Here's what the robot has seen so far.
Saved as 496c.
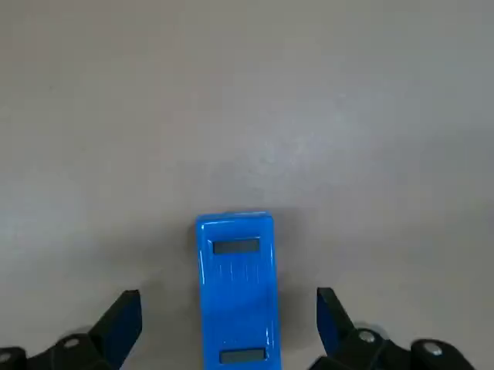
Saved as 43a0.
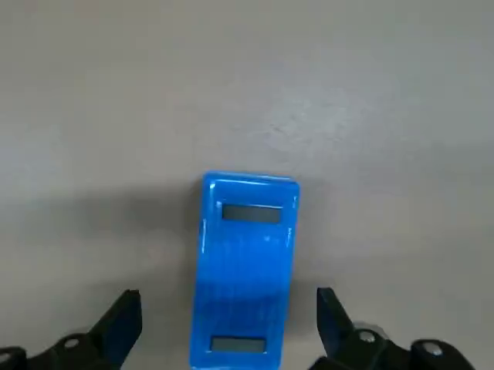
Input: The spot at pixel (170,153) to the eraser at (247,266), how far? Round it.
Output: ~3 in
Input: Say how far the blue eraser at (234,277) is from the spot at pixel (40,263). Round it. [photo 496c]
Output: ~6 in
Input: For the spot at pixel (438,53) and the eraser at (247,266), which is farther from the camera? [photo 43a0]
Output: the spot at pixel (438,53)
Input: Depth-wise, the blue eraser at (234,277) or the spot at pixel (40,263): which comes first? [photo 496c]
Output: the blue eraser at (234,277)
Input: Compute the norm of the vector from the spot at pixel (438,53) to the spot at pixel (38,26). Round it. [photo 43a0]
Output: ~10 in
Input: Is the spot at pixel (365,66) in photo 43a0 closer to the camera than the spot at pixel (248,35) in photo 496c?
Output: yep
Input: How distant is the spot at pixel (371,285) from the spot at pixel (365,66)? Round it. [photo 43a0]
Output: ~6 in
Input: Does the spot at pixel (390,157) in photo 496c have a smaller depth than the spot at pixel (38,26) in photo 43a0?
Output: nope
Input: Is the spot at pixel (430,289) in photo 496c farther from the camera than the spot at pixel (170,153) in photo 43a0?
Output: yep
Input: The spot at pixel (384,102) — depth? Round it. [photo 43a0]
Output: ~7 in
